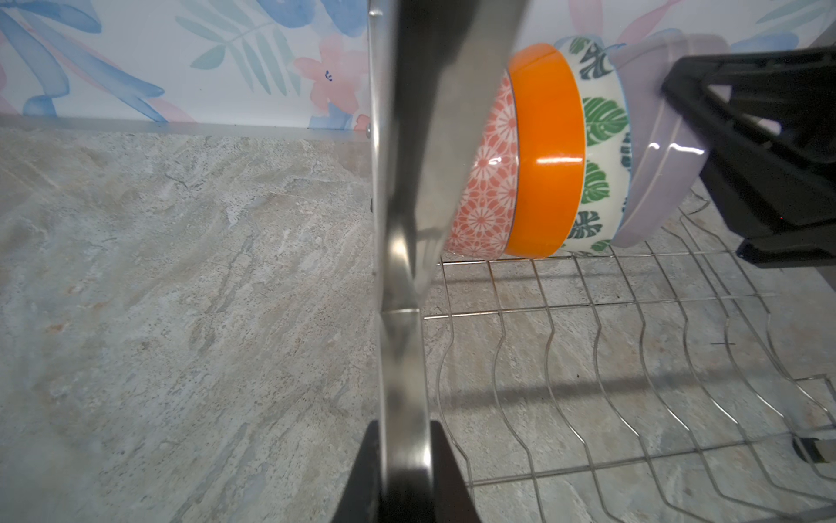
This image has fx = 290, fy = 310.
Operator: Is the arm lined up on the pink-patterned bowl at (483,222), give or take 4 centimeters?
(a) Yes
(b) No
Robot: (b) No
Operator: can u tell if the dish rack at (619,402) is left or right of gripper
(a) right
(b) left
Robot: (a) right
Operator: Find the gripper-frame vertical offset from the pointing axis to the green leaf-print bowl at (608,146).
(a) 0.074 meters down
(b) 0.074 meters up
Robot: (b) 0.074 meters up
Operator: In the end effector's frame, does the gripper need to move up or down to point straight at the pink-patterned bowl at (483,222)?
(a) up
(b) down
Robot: (a) up
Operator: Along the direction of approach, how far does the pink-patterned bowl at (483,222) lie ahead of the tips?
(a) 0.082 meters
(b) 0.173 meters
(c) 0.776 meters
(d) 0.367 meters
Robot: (a) 0.082 meters
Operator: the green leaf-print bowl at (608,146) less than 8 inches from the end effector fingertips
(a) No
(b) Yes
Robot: (b) Yes
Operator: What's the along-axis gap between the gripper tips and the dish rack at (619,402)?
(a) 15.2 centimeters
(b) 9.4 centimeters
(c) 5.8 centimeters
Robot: (b) 9.4 centimeters
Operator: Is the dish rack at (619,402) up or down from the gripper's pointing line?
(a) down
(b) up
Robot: (a) down
